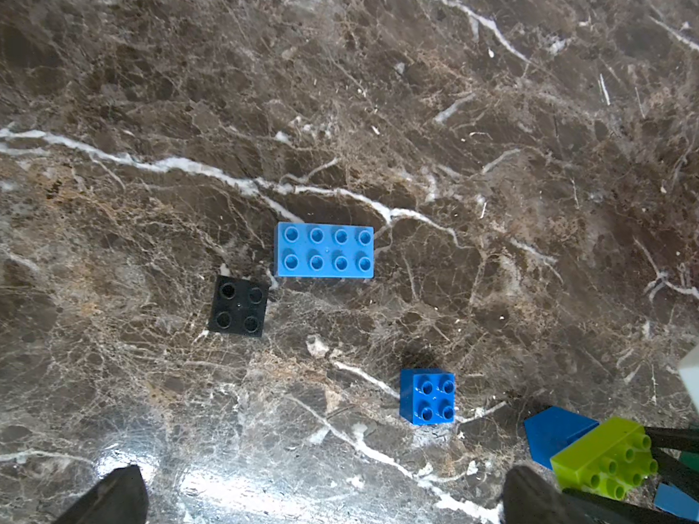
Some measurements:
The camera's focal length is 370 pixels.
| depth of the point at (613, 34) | 36cm |
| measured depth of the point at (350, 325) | 26cm |
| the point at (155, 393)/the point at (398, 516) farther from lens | the point at (398, 516) |
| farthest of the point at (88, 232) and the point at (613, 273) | the point at (613, 273) |
